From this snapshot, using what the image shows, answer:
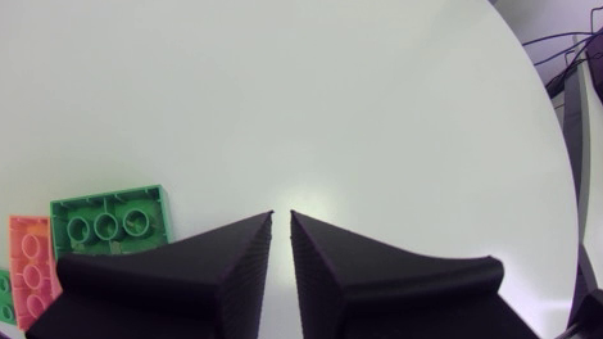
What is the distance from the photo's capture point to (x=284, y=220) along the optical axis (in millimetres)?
158

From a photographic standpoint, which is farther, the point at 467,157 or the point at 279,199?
the point at 467,157

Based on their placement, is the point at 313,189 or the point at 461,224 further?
the point at 461,224

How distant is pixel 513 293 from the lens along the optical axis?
18.6cm

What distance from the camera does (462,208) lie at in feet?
0.631

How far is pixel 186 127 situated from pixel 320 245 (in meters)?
0.113

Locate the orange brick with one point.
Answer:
[28, 266]

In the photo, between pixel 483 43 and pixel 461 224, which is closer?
pixel 461 224

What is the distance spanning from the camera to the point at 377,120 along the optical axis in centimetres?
19.3

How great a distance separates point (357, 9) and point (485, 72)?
154 mm

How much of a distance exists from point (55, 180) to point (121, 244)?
5.7 centimetres

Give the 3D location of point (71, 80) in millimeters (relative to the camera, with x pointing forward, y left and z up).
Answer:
(143, 152, 55)

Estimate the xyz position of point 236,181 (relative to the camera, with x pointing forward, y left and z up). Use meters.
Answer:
(0.157, 0.035, -0.007)

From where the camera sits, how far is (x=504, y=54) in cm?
28.2

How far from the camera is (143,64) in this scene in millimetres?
160

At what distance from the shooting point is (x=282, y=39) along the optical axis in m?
0.193

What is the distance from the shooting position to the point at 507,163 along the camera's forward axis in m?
0.222

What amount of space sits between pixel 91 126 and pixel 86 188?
1.49 inches
